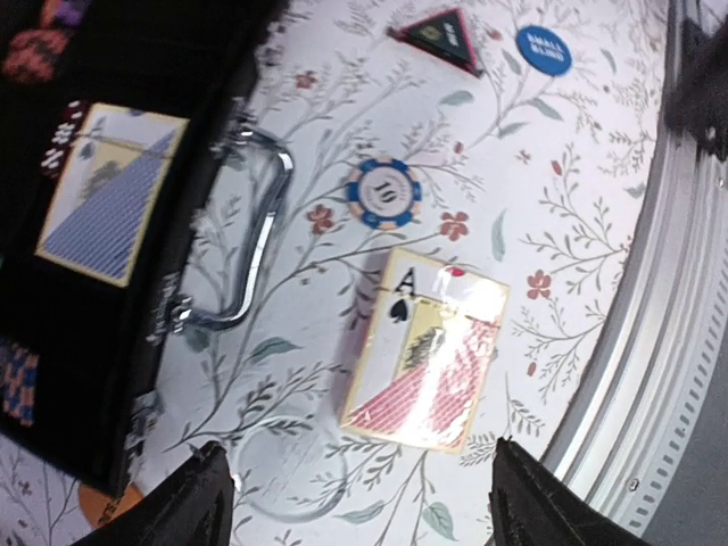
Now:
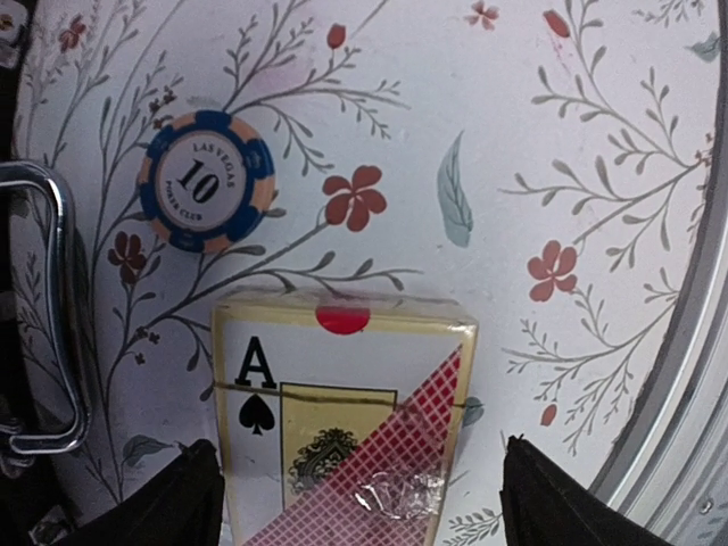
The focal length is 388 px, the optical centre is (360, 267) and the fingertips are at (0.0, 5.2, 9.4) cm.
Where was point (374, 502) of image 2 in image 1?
[447, 383]
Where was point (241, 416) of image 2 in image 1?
[391, 310]
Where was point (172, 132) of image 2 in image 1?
[376, 163]
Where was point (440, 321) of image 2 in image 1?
[497, 283]
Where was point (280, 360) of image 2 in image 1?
[422, 282]
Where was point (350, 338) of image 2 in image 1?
[458, 279]
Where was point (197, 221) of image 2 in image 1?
[380, 210]
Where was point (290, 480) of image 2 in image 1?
[404, 358]
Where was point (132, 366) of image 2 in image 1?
[296, 285]
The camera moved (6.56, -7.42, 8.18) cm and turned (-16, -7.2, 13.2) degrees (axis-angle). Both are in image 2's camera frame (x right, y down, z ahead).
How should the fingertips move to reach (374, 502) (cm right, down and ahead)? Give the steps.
Same point in image 1: (447, 383)
Lens distortion: too large to triangulate
Estimated depth ≈ 9.6 cm
Right of the camera ≈ 0.4 cm
Down from the camera ≈ 6.6 cm
From the fingertips = (right, down, depth) − fingertips = (0.4, 6.6, 9.6) − (0.0, 5.2, 9.4) = (0.4, 1.4, 0.2) cm
Between the fingers? maybe
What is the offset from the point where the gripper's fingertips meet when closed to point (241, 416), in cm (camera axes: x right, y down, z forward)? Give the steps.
Same point in image 1: (391, 310)
Lens distortion: noticeable, but triangulation still works here
Corrected for the turn = (391, 310) rotated by (16, 7.2, -13.2) degrees = (438, 187)
Parallax in y = 187 − 416 = -229 px
Pixels from centre = 187 − 267 = -80 px
Depth = (focal length × move down − pixels from centre × move ahead) ÷ parallax = (388 × (-7.42) − (-80) × 8.18) ÷ (-229) = (-2878.96 − (-654.4)) ÷ (-229) = -2224.56 ÷ (-229) = 9.7 cm
Right of the camera ≈ -3.2 cm
Down from the camera ≈ 4.1 cm
From the fingertips = (right, down, depth) − fingertips = (-3.2, 4.1, 9.7) − (0.0, 5.2, 9.4) = (-3.2, -1.1, 0.3) cm
Between the fingers? maybe
